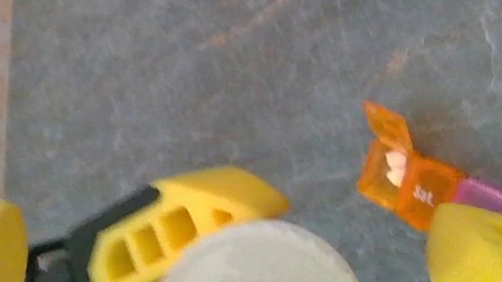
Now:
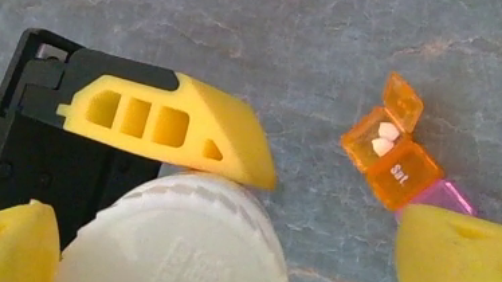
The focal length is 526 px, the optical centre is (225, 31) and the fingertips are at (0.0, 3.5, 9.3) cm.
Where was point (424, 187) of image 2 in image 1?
[452, 196]
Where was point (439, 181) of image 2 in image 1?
[463, 184]
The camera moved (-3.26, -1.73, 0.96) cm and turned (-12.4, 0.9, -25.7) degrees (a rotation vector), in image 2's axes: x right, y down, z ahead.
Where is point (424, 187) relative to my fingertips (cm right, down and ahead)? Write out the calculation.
In image 1: (452, 196)
Lens distortion: small
With the camera's turn undone = (452, 196) rotated by (12.4, -0.9, 25.7) degrees = (366, 154)
Shift in x = 366 - 424 = -58 px
Pixels from centre = 366 - 225 = 141 px
Depth = (focal length * move right - pixels from centre * move ahead) / shift = (526 * (-3.26) - 141 * 0.96) / (-58) = (-1714.76 - 135.36) / (-58) = -1850.12 / (-58) = 31.9 cm
Right of the camera = (x - centre x) * depth / focal length = (424 - 225) * 31.9 / 526 = 12.1 cm
Down from the camera = (y - centre y) * depth / focal length = (187 - 31) * 31.9 / 526 = 9.5 cm
From the fingertips = (right, down, depth) - fingertips = (12.1, 9.5, 31.9) - (0.0, 3.5, 9.3) = (12.1, 6.0, 22.6) cm
Would the fingertips close on that exact spot? no
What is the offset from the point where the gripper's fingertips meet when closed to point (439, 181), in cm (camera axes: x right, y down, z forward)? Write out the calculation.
In image 1: (463, 184)
Lens distortion: small
With the camera's turn undone = (463, 184) rotated by (12.4, -0.9, 25.7) degrees = (380, 149)
Shift in x = 380 - 439 = -59 px
Pixels from centre = 380 - 225 = 155 px
Depth = (focal length * move right - pixels from centre * move ahead) / shift = (526 * (-3.26) - 155 * 0.96) / (-59) = (-1714.76 - 148.8) / (-59) = -1863.56 / (-59) = 31.6 cm
Right of the camera = (x - centre x) * depth / focal length = (439 - 225) * 31.6 / 526 = 12.9 cm
Down from the camera = (y - centre y) * depth / focal length = (181 - 31) * 31.6 / 526 = 9.0 cm
From the fingertips = (right, down, depth) - fingertips = (12.9, 9.0, 31.6) - (0.0, 3.5, 9.3) = (12.9, 5.5, 22.3) cm
Would the fingertips close on that exact spot? no
